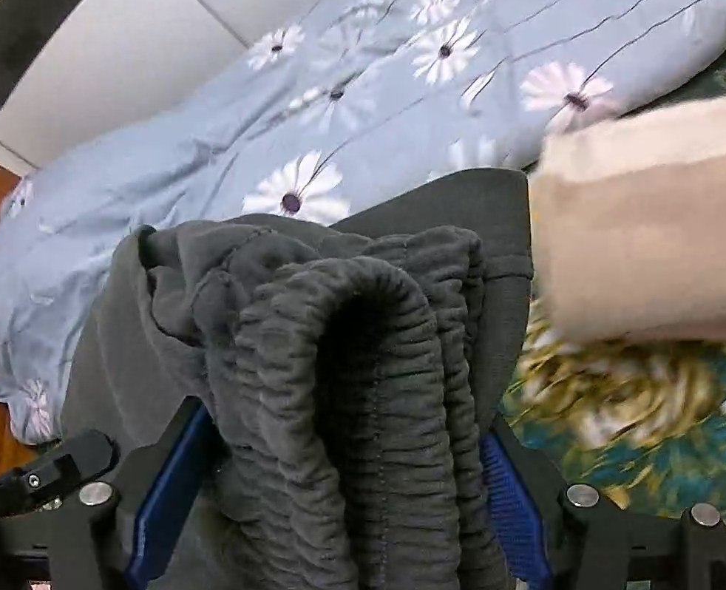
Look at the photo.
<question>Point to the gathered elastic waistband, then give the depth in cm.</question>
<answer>(363, 427), 11.2 cm</answer>
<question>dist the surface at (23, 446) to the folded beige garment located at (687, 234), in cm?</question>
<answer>160.1 cm.</answer>
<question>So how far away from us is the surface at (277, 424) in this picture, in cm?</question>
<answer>9.8 cm.</answer>
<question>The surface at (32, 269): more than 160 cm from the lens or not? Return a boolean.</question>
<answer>False</answer>
